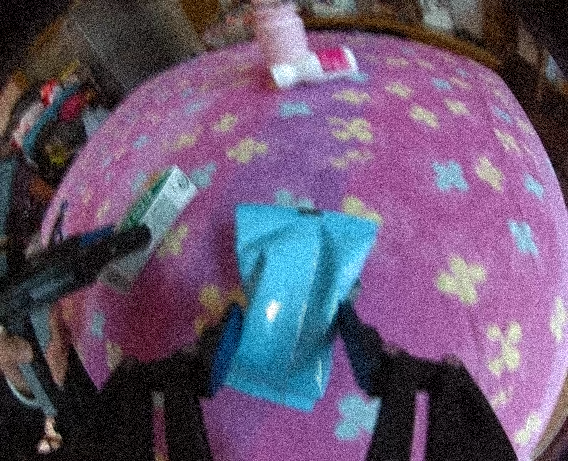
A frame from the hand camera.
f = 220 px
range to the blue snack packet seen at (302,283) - 10.7 cm.
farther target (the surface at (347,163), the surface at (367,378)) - The surface at (347,163).
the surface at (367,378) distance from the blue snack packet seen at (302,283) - 5.6 cm.
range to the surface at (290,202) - 17.0 cm.
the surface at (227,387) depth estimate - 12.9 cm.
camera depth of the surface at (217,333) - 8.3 cm.
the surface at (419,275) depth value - 12.6 cm.
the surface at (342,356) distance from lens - 12.1 cm.
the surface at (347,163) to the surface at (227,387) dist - 20.0 cm.
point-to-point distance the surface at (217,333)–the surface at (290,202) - 11.8 cm.
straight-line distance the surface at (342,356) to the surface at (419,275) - 7.3 cm.
